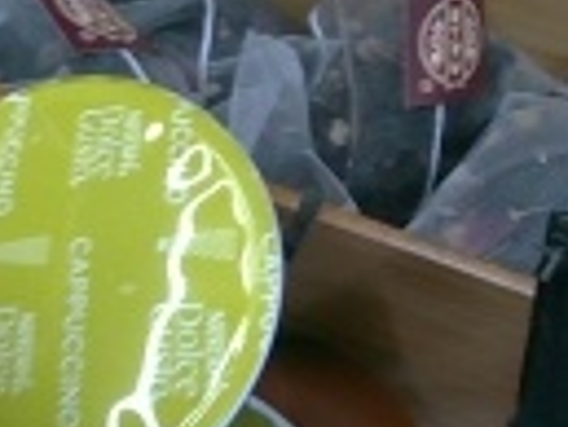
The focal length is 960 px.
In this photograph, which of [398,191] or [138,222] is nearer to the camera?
[138,222]

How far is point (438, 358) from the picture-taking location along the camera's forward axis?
15.1 centimetres

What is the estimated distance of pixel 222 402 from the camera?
0.10m

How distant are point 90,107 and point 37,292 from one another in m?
0.02

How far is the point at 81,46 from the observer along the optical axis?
15.0 centimetres

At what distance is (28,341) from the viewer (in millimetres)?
107

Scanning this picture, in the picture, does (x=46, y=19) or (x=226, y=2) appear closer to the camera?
(x=46, y=19)

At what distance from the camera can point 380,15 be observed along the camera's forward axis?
16.7cm

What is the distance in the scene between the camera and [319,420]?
136 millimetres

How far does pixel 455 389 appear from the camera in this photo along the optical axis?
0.16 m

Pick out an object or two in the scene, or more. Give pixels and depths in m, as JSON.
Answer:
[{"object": "green-lidded capsule", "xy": [72, 292], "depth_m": 0.109}]

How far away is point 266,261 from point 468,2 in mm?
83

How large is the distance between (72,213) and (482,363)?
0.07 m

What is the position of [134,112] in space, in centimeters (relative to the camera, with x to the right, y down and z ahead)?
(-1.9, -1.2, 11.7)

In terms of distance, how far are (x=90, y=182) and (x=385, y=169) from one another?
0.07 metres

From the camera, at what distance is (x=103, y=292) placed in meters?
0.11

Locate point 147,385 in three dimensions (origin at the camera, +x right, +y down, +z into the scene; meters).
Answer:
(-0.015, 0.019, 0.104)

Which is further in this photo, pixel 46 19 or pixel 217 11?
pixel 217 11
